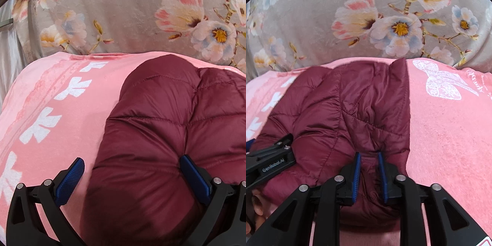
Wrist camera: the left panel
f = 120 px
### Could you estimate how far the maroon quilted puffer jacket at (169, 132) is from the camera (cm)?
10.3 cm

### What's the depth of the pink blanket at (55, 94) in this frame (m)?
0.303 m

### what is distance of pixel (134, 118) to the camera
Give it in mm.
111 mm

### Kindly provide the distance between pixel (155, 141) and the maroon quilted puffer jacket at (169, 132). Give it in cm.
1.6 cm

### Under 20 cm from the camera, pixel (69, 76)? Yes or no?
No

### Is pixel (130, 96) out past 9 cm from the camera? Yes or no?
Yes

